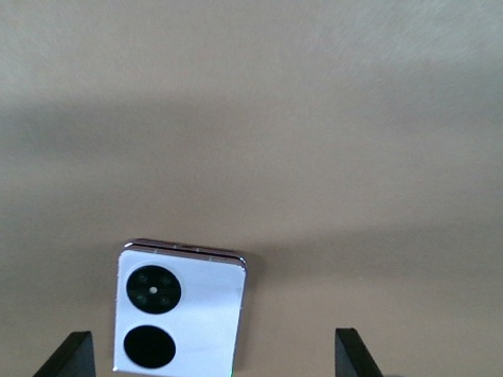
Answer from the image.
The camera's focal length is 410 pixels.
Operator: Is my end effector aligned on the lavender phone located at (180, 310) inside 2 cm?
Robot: No.
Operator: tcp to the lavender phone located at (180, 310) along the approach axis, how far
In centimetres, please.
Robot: 7.1 cm.
